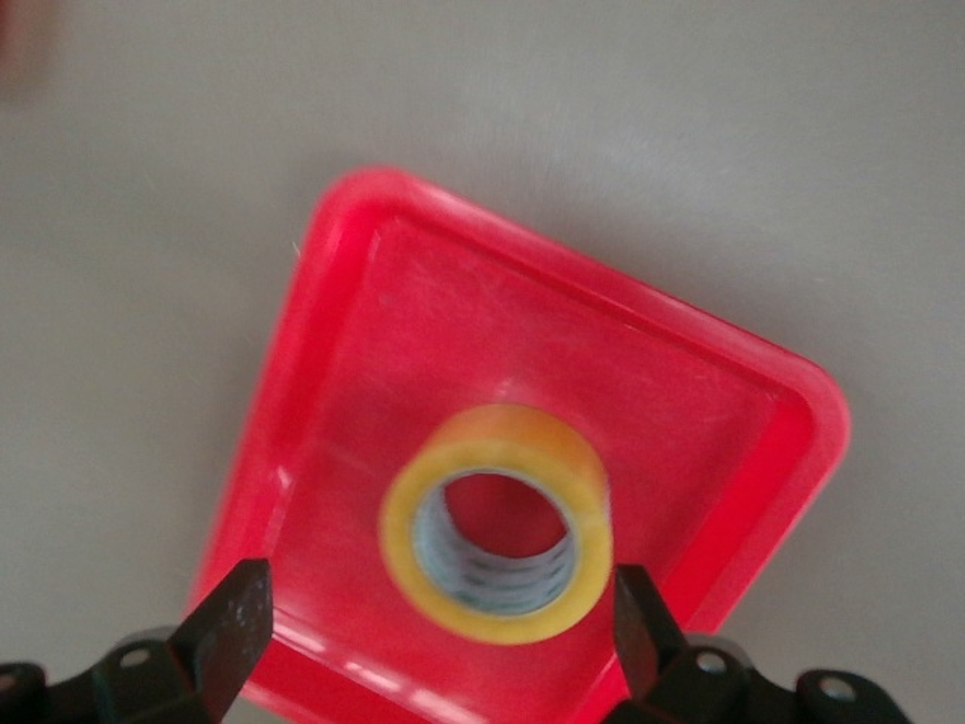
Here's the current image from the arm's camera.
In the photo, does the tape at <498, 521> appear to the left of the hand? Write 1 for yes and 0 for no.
0
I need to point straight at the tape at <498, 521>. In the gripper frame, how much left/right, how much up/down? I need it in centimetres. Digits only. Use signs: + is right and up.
(1.9, -4.8)
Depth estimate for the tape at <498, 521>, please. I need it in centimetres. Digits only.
33.1
